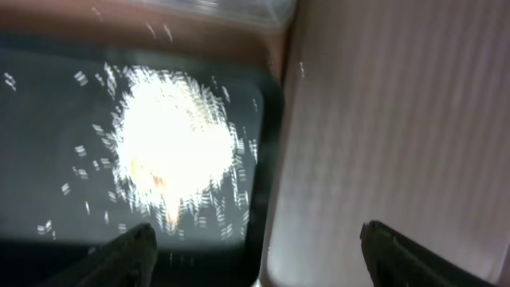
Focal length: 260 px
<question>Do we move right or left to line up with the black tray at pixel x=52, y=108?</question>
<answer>For the black tray at pixel x=52, y=108, it's left.</answer>
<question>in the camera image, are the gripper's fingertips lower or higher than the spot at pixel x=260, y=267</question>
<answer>In the camera image, the gripper's fingertips appear higher than the spot at pixel x=260, y=267.</answer>
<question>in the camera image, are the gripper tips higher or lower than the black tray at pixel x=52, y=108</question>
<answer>In the camera image, the gripper tips appear lower than the black tray at pixel x=52, y=108.</answer>
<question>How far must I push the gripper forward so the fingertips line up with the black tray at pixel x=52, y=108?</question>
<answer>I'd say 5.0 inches.</answer>
